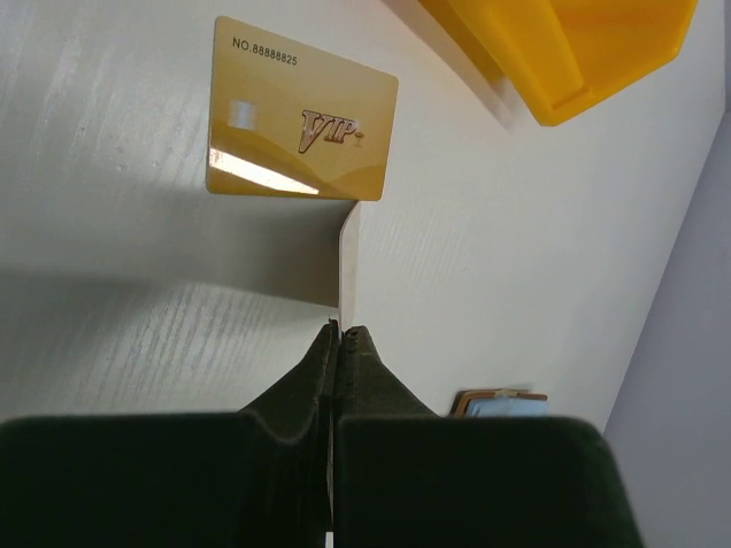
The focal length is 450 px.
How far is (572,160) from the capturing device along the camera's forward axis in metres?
0.356

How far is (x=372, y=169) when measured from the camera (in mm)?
200

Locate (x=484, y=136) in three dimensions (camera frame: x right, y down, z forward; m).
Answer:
(0.068, -0.079, 0.257)

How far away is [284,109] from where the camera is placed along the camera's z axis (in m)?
0.161

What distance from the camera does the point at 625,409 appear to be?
804 mm

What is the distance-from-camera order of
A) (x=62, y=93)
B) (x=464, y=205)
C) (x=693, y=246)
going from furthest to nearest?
(x=693, y=246) → (x=464, y=205) → (x=62, y=93)

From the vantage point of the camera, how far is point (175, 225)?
0.474 feet

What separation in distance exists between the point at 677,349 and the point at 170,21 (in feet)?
2.972

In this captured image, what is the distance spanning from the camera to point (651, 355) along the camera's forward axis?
796 millimetres

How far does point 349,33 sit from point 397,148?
0.054 m

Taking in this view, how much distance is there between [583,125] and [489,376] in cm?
21.2

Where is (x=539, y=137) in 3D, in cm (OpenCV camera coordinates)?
(11.9, -9.3, 30.6)

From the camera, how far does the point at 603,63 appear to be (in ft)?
0.740

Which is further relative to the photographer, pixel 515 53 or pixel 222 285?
pixel 515 53

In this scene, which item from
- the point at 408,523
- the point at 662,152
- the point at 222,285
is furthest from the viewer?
the point at 662,152

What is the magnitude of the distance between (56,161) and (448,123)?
174mm

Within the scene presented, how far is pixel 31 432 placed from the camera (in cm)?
3.3

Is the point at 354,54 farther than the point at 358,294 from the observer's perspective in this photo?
No

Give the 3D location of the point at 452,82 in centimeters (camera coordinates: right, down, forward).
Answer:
(4.3, -9.5, 22.3)

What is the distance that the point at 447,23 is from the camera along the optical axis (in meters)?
0.208

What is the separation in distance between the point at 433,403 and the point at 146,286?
0.695 ft

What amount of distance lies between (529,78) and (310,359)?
177mm

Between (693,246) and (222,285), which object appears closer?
(222,285)
